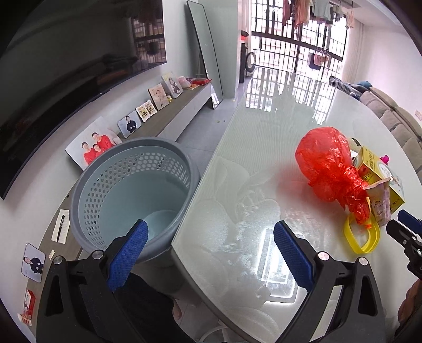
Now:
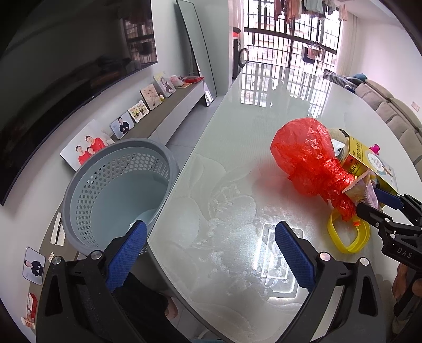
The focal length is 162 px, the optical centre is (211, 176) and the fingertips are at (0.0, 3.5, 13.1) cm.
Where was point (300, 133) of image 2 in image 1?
[324, 142]
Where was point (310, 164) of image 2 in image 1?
[332, 171]
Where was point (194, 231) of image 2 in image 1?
[222, 234]
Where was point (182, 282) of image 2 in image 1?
[211, 286]
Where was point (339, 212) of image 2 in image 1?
[355, 216]
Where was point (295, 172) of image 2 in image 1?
[317, 179]
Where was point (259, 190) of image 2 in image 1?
[282, 195]
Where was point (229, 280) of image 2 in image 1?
[258, 283]
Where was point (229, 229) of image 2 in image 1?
[256, 232]
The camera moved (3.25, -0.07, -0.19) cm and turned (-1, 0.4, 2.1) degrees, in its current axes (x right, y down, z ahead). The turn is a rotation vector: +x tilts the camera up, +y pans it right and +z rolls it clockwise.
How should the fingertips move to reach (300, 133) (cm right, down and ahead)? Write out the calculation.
In image 1: (324, 142)
Lens distortion: too large to triangulate
Depth by eye ~ 15.9 cm
Right of the camera ~ 10.1 cm
Down from the camera ~ -4.8 cm
Offset = (right, down, depth) - fingertips = (10.1, -4.8, 15.9) - (0.0, 3.5, 13.1) = (10.1, -8.3, 2.8) cm
Is that point where the fingertips would close? no
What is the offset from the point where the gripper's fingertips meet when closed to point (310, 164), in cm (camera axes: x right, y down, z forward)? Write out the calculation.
In image 1: (332, 171)
Lens distortion: too large to triangulate
Depth by eye ~ 15.3 cm
Right of the camera ~ 10.8 cm
Down from the camera ~ -1.3 cm
Offset = (right, down, depth) - fingertips = (10.8, -1.3, 15.3) - (0.0, 3.5, 13.1) = (10.8, -4.8, 2.2) cm
Is that point where the fingertips would close? no
